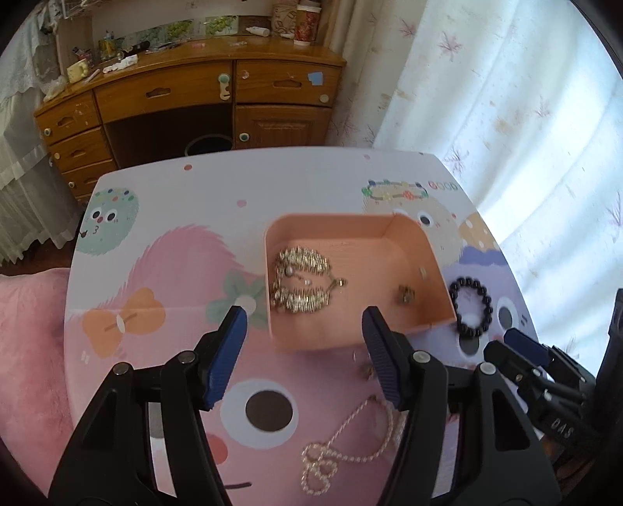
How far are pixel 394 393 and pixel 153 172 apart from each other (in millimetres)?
386

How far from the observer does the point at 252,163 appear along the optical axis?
1.107 feet

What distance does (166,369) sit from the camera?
0.063 metres

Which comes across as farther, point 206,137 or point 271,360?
point 206,137

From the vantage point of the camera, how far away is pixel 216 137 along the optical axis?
99.9cm

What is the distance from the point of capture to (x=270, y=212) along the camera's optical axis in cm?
29.1

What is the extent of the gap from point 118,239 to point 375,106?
606 millimetres

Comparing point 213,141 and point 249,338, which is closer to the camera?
point 249,338

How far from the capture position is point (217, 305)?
0.220m

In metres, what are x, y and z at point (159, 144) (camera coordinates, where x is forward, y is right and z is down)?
(0.944, -0.718, -0.490)

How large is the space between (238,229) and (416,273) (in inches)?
8.48

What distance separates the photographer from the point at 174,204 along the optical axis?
0.906ft

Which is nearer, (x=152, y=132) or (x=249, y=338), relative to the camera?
(x=249, y=338)

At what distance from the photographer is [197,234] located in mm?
258

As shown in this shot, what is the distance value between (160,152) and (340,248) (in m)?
1.136

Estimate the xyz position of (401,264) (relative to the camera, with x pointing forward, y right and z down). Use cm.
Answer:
(27.8, 11.7, 2.4)

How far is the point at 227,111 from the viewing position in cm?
72.9

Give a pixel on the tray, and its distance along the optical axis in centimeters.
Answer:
(350, 334), 22.3 centimeters
